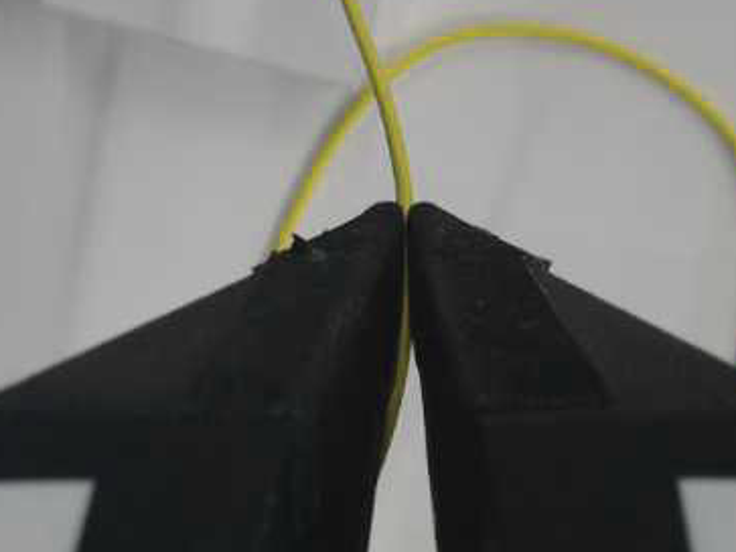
(1) Can you tell how far the spot at pixel [684, 550] is from the camera in cm? Leave out the unit.
Solution: 6.7
(2) In this image, which is closer: the spot at pixel [382, 220] or the spot at pixel [5, 90]?
Solution: spot at pixel [382, 220]
(3) Compare the spot at pixel [578, 348] with the spot at pixel [708, 63]: which one is closer to the camera?
Solution: spot at pixel [578, 348]
(4) Which lies at the greater depth: the spot at pixel [262, 171] or the spot at pixel [295, 404]?
Solution: spot at pixel [262, 171]
